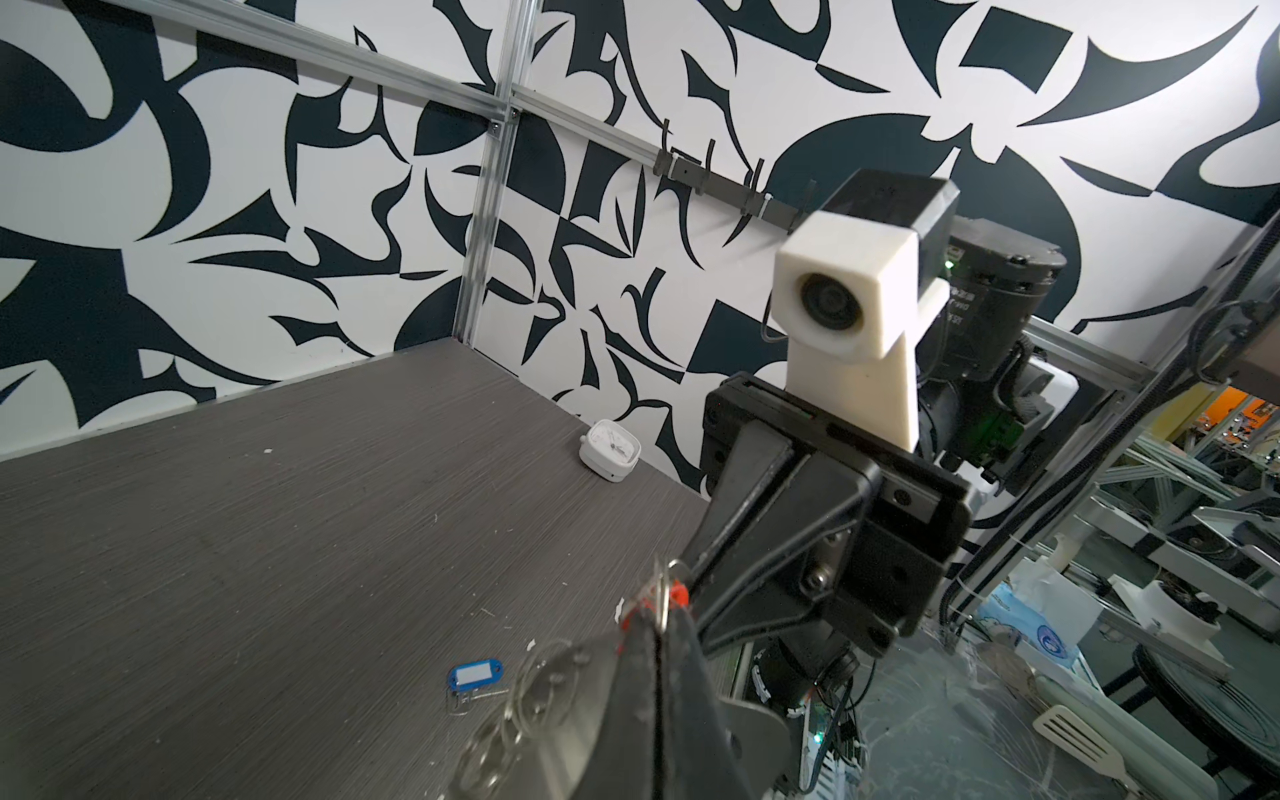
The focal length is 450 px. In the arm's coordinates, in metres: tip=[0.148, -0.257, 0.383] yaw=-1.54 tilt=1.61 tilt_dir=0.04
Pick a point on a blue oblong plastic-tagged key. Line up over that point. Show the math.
Blue oblong plastic-tagged key: at (469, 676)
Spot straight below the gripper: (652, 640)
Offset right in the image: about -0.053 m
Offset up in the image: about 0.210 m (as if seen from straight overhead; perspective puts the point's pixel below the landing spot)
Image right, in the arm's axes = (cos(yaw), sin(yaw)) = (cos(-1.54), sin(-1.54)) = (0.031, -1.000)
Image up, in the arm's axes = (-sin(yaw), cos(yaw)) = (1.000, 0.031)
Move = offset right * image right + offset up * image up = -0.053 * (0.031, -1.000) + 0.210 * (1.000, 0.031) = (0.208, 0.060) m
New position = tip + move = (0.148, -0.257) + (0.208, 0.060) = (0.356, -0.197) m
Distance to move = sqrt(0.208^2 + 0.060^2) = 0.216 m
Already lined up (within 0.02 m)? 0.216 >= 0.02, so no
